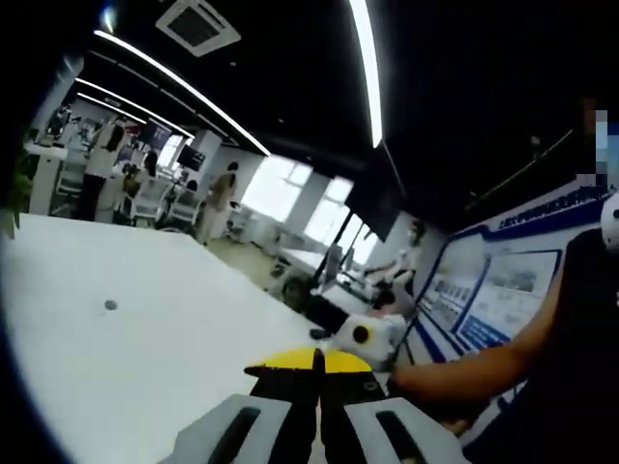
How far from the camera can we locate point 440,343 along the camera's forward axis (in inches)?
77.14

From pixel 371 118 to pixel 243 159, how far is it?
438.8 cm

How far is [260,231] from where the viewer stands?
4684 millimetres

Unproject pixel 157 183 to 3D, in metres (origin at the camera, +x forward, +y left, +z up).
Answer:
(1.767, 1.939, 0.808)

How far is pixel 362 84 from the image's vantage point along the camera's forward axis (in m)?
1.88

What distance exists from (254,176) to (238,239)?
181.1 cm

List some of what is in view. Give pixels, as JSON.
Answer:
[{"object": "big white table", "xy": [145, 348]}]

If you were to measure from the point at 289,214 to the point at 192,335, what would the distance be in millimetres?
4441

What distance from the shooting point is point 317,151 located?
3928mm

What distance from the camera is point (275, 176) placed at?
15.932ft

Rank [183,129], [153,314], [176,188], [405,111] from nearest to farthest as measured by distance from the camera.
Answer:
[153,314] < [405,111] < [176,188] < [183,129]

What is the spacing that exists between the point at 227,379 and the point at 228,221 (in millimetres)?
4173

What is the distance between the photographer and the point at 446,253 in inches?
138.43

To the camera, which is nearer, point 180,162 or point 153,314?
point 153,314

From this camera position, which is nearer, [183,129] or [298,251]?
[298,251]

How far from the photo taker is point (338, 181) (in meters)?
4.62

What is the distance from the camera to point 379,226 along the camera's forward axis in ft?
3.67

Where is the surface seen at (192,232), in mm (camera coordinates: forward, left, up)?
(3122, 2246, 326)
